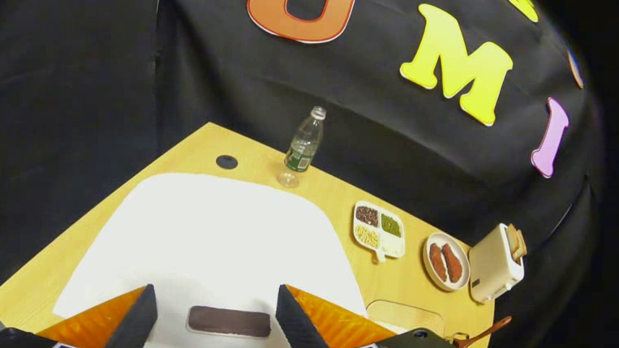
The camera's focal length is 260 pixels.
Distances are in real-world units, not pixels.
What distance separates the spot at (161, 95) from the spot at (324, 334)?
approximately 83.1 cm
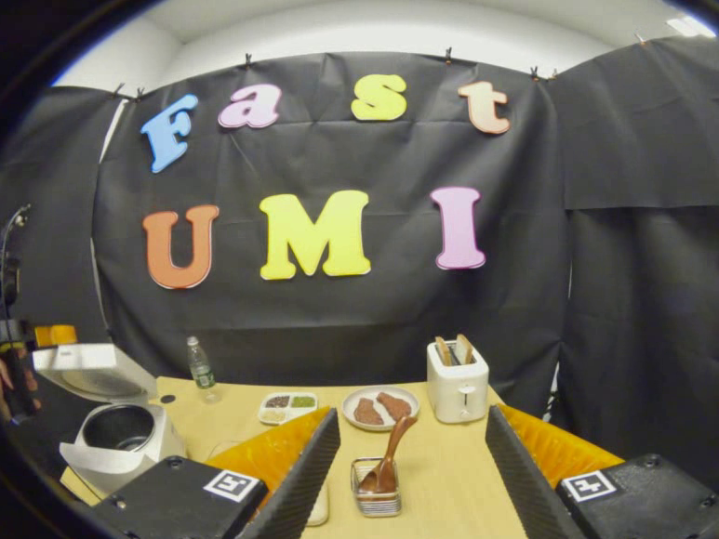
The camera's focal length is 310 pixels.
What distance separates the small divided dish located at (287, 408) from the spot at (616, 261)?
approximately 112.6 cm
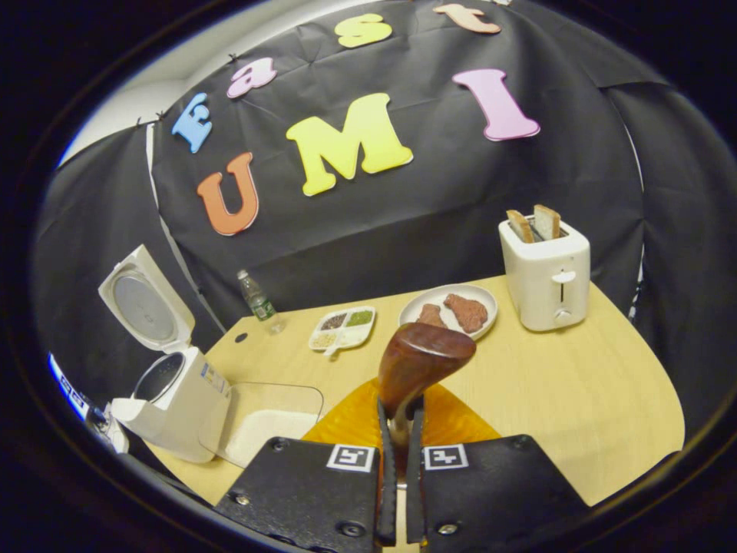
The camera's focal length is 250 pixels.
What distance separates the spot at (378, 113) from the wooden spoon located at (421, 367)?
approximately 77.7 cm
